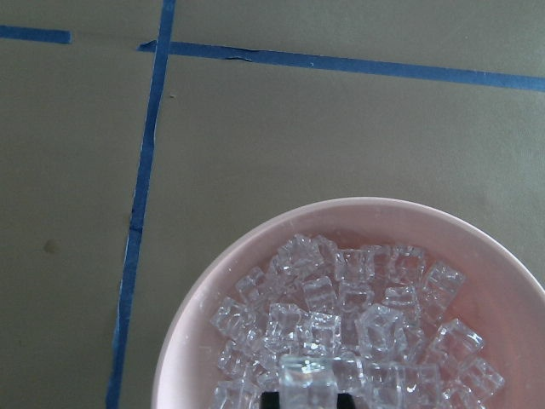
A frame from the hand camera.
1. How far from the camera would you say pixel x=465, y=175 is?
0.291 m
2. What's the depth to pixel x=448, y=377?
0.239 m
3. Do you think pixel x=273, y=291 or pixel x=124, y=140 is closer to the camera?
Pixel x=273, y=291
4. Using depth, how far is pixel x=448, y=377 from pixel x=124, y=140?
0.273 m
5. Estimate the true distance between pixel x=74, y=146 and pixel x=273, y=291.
0.187 m
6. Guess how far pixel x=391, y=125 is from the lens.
0.295 m
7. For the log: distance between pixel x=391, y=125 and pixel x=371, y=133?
0.016 m
